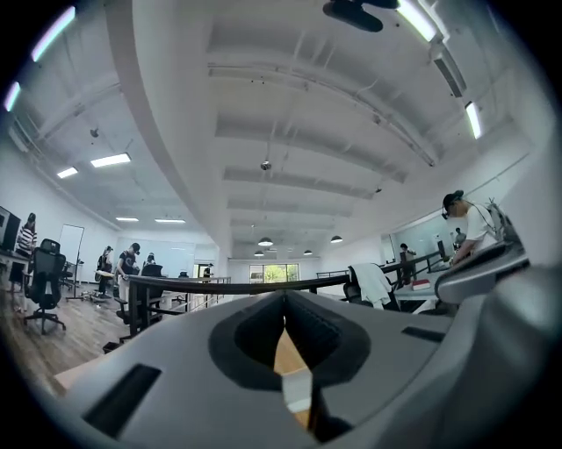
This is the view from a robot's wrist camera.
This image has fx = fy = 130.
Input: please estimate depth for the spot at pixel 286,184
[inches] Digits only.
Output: 150.1
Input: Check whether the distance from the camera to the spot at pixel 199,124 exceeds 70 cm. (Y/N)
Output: Y
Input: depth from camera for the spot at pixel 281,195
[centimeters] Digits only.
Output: 456.8
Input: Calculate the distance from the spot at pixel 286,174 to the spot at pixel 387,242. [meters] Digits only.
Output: 5.027
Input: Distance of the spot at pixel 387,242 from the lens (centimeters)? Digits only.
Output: 473.1
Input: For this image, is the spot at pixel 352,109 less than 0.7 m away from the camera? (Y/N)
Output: N
